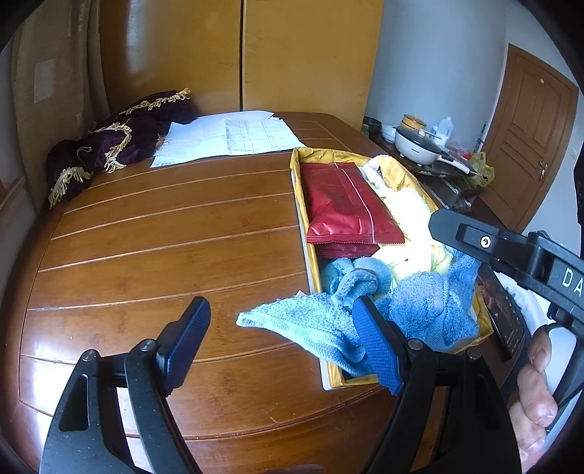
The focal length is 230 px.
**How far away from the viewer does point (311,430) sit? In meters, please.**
0.121m

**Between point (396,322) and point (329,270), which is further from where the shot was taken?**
point (329,270)

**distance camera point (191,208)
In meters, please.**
0.273m

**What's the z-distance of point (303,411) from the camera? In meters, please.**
0.132m

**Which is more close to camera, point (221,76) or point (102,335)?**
point (102,335)

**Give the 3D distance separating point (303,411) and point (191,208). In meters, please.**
0.256m

